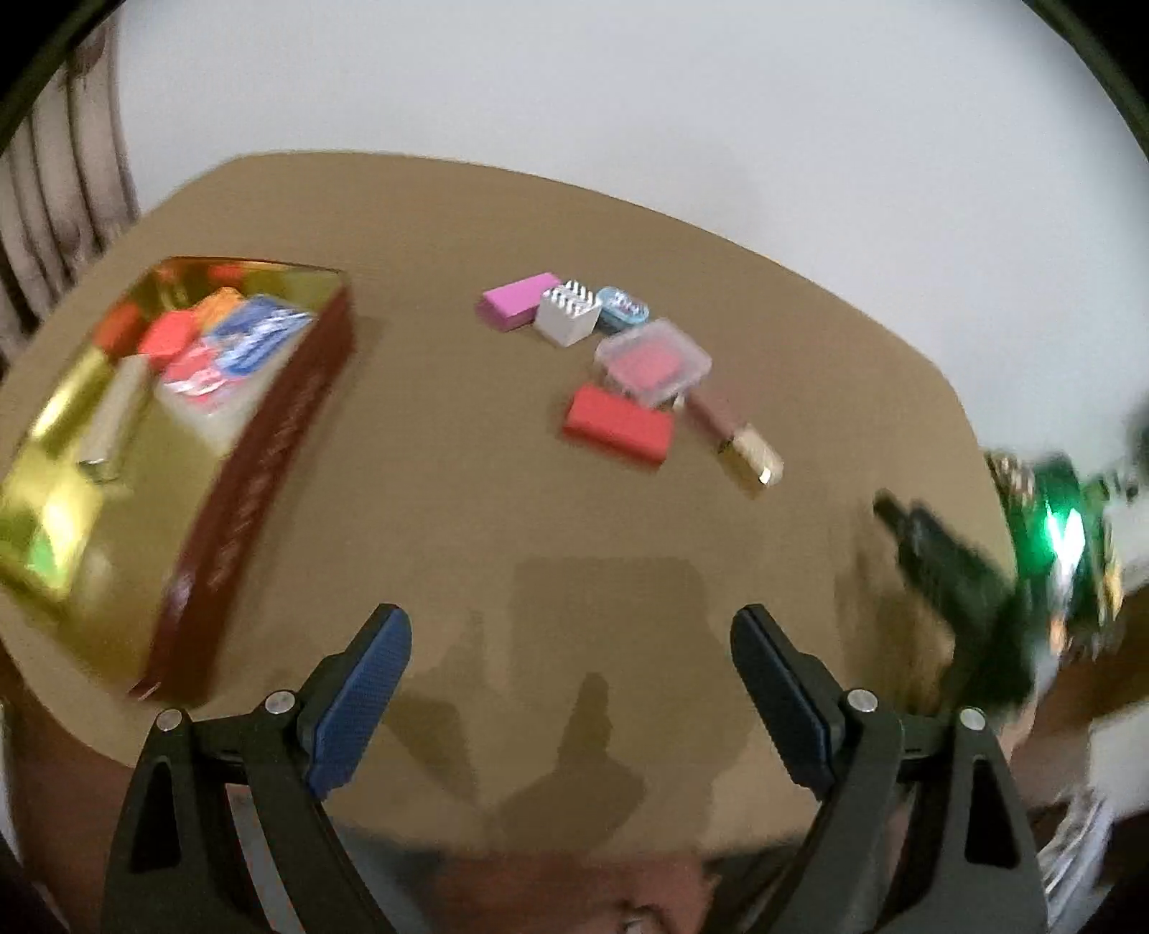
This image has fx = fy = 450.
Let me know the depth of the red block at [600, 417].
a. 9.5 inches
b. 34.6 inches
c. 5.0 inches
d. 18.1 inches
a. 9.5 inches
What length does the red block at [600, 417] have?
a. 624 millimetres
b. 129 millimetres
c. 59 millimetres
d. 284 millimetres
c. 59 millimetres
